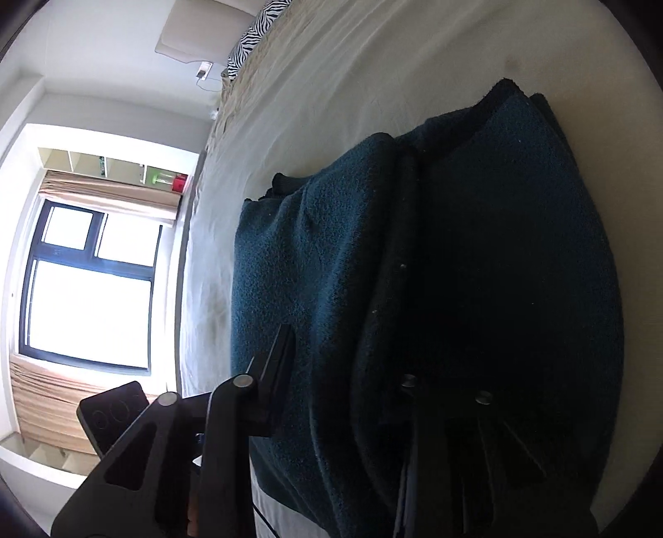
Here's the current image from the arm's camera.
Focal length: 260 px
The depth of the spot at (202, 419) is 6.3 centimetres.
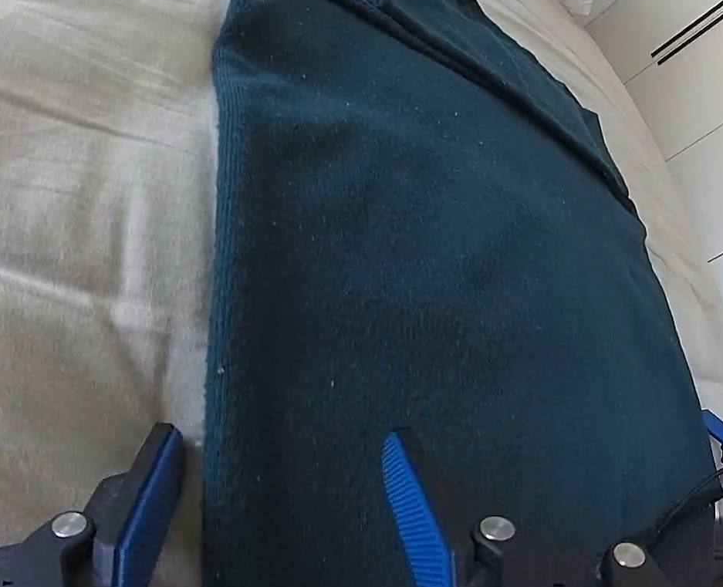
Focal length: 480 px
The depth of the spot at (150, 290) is 11.4 centimetres.
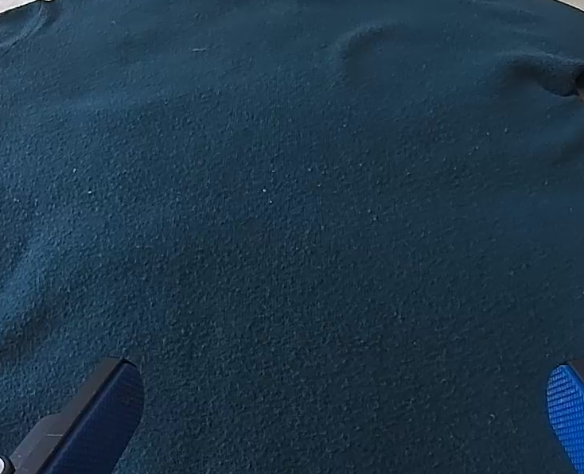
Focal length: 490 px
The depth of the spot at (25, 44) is 33.3 centimetres.
